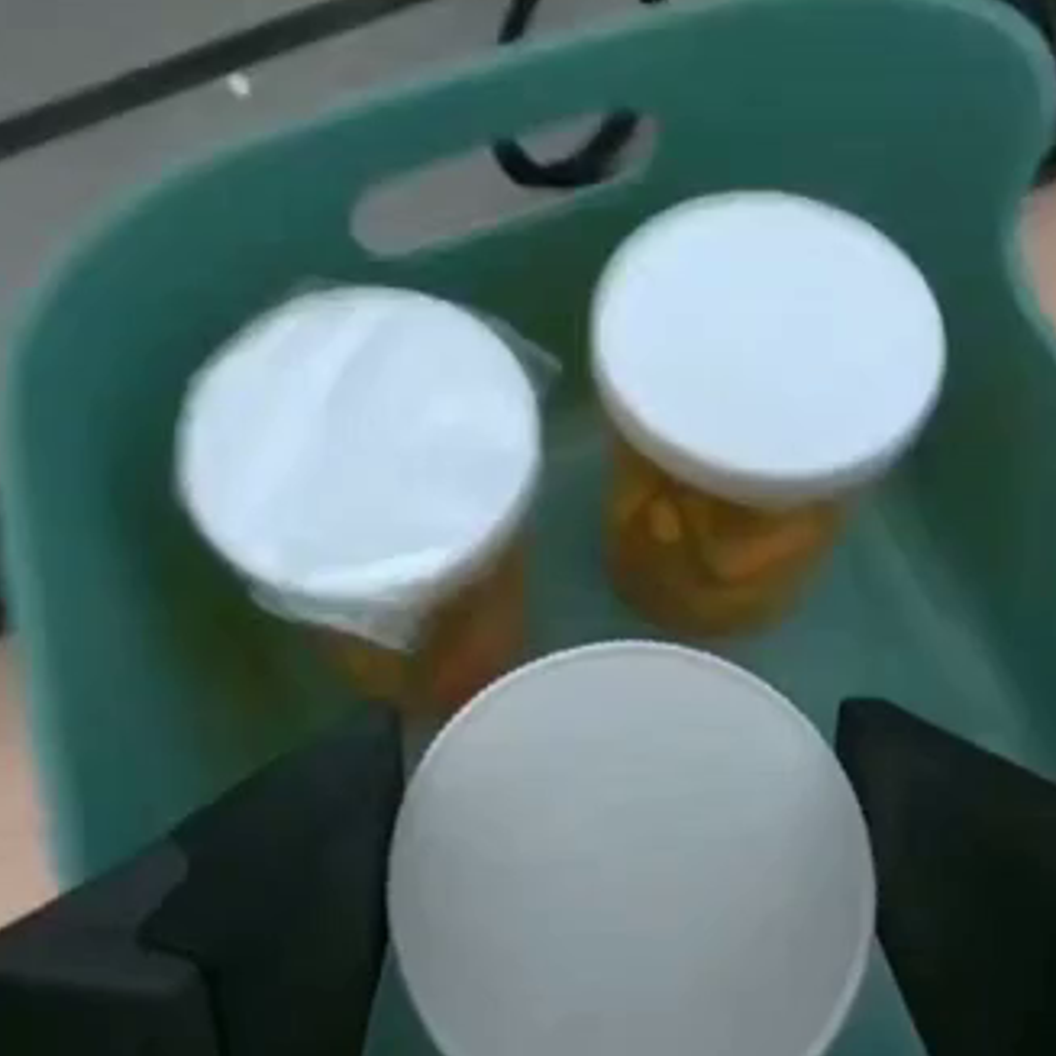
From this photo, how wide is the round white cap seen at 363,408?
Roughly 4.3 cm.
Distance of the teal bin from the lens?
Approximately 17.1 cm.
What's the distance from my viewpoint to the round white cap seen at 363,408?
Looks like 12.7 cm.
